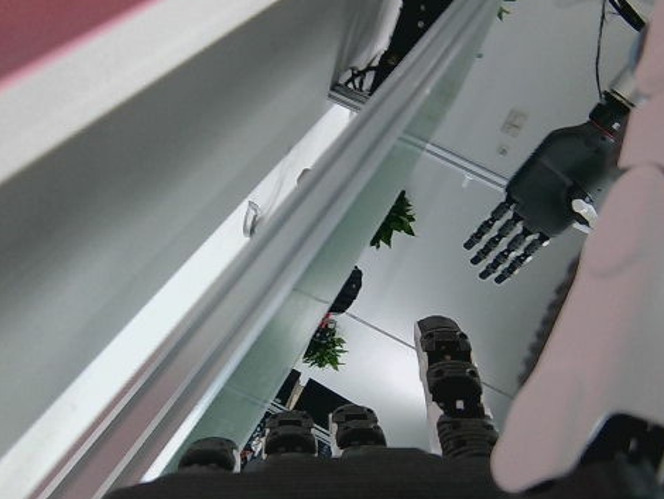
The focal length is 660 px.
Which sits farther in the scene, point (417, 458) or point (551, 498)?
point (417, 458)

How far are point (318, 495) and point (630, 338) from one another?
43mm

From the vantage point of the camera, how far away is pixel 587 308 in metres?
0.079

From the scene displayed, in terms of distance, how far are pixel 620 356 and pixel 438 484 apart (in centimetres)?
3.0

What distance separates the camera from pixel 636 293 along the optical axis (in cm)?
7.6

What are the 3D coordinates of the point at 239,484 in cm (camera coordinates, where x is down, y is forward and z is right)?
(3.2, 8.6, -1.2)

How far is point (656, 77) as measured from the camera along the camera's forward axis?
0.095 m

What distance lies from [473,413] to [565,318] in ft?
0.348

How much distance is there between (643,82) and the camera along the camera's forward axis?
0.324 ft

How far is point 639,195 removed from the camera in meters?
0.083

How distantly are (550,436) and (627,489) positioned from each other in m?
0.010

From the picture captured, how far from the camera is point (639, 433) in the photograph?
7.0 centimetres

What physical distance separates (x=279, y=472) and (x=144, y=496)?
0.71 inches

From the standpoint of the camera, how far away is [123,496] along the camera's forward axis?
0.277ft

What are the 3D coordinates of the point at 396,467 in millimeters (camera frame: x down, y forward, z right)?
(31, 92, 9)

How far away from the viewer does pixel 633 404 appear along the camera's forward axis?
2.76 inches

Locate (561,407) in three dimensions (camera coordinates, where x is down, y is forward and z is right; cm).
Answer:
(1.8, 7.4, 2.6)

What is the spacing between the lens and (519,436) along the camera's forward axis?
0.078 metres

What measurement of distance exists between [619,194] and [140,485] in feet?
0.244
